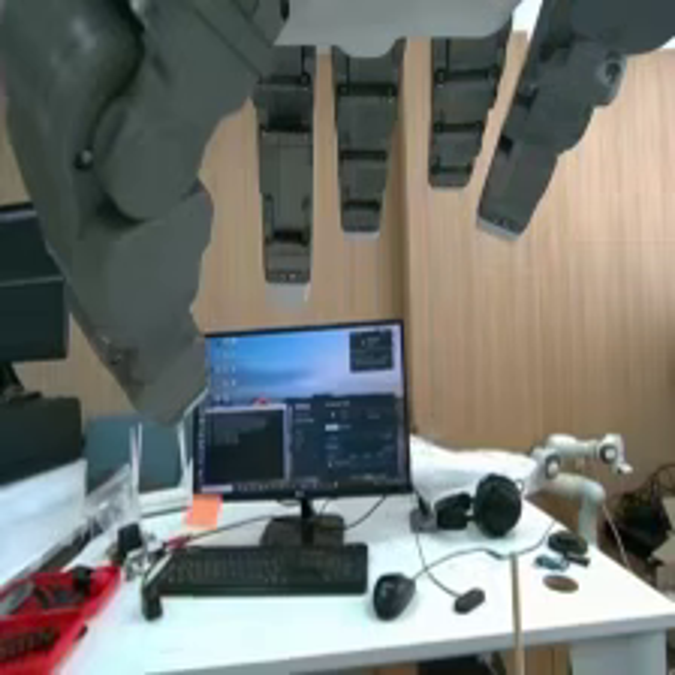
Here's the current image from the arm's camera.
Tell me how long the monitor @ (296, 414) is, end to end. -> Approximately 528 mm.
